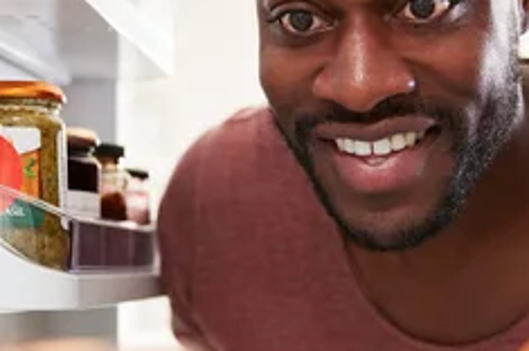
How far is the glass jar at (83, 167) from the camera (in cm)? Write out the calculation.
Opposite edges: (83, 128), (83, 217)
True size ≈ 10.0 cm
Apparent size = 217 − 128 = 89 px
Focal length ≈ 1290 px
Distance = focal length × true size / apparent size = 1290 × 10.0 / 89 = 144.9 cm
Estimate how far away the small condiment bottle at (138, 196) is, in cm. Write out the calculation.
Opposite edges: (137, 167), (139, 224)
True size ≈ 7.8 cm
Apparent size = √((139 − 137)² + (224 − 167)²) = 57 px
Distance = focal length × true size / apparent size = 1290 × 7.8 / 57 = 176.5 cm
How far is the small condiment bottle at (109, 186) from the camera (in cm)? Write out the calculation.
Opposite edges: (109, 142), (114, 221)
True size ≈ 9.7 cm
Apparent size = √((114 − 109)² + (221 − 142)²) = 79 px
Distance = focal length × true size / apparent size = 1290 × 9.7 / 79 = 158.4 cm
